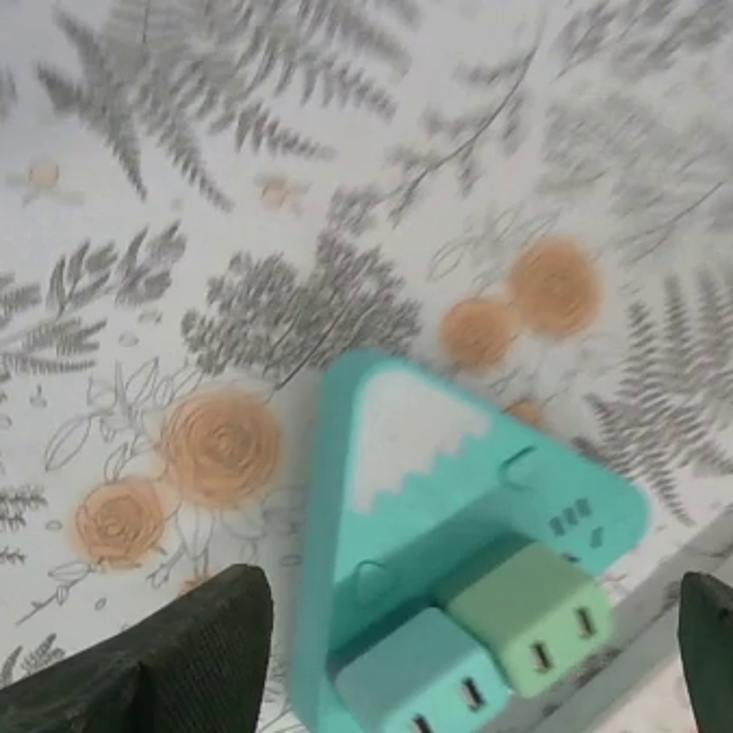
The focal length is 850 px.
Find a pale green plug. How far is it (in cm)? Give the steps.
Pixel: (532, 608)
Endpoints: (487, 553), (574, 665)
Size in pixels = √((574 - 487)² + (665 - 553)²) = 142 px
True size ≈ 4.8 cm
Distance = focal length × true size / size in pixels = 850 × 4.8 / 142 = 28.7 cm
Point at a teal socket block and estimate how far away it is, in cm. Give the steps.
Pixel: (426, 684)
Endpoints: (370, 732), (478, 645)
Size in pixels = √((478 - 370)² + (732 - 645)²) = 139 px
True size ≈ 4.0 cm
Distance = focal length × true size / size in pixels = 850 × 4.0 / 139 = 24.5 cm
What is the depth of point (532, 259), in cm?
34.3
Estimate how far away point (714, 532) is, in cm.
38.3
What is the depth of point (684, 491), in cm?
37.6
